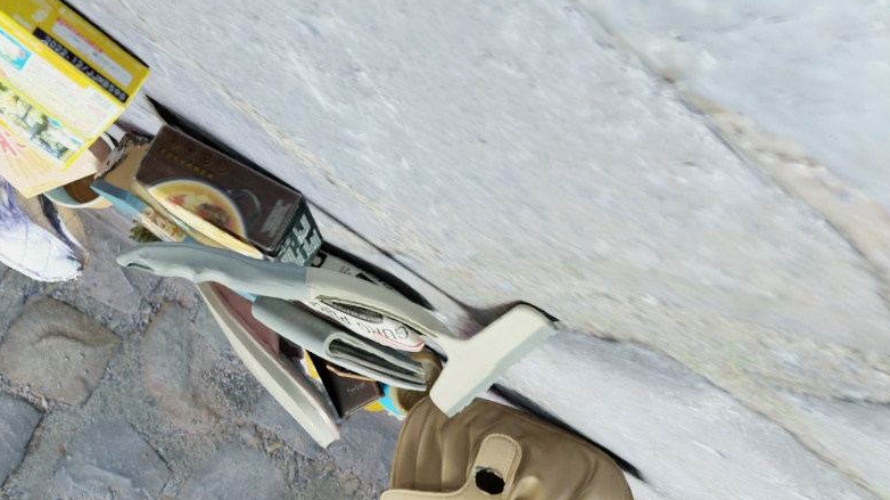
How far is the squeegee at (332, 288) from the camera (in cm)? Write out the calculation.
Edge pixels: (119, 254), (555, 333)
Physical size ~ 27.4 cm
Size in the image = sqrt((555 - 119)**2 + (333 - 254)**2) = 443 px
Focal length ~ 1040 px
Depth = focal length * physical size / size in the image = 1040 * 27.4 / 443 = 64.3 cm
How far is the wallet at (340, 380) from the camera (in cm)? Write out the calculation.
Edge pixels: (298, 358), (384, 396)
Physical size ~ 8.5 cm
Size in the image = sqrt((384 - 298)**2 + (396 - 358)**2) = 94 px
Depth = focal length * physical size / size in the image = 1040 * 8.5 / 94 = 94.0 cm
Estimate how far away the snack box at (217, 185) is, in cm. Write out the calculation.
Edge pixels: (142, 158), (318, 253)
Physical size ~ 13.4 cm
Size in the image = sqrt((318 - 142)**2 + (253 - 158)**2) = 200 px
Depth = focal length * physical size / size in the image = 1040 * 13.4 / 200 = 69.7 cm
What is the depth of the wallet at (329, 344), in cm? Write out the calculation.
Edge pixels: (252, 307), (426, 383)
Physical size ~ 15.0 cm
Size in the image = sqrt((426 - 252)**2 + (383 - 307)**2) = 190 px
Depth = focal length * physical size / size in the image = 1040 * 15.0 / 190 = 82.1 cm
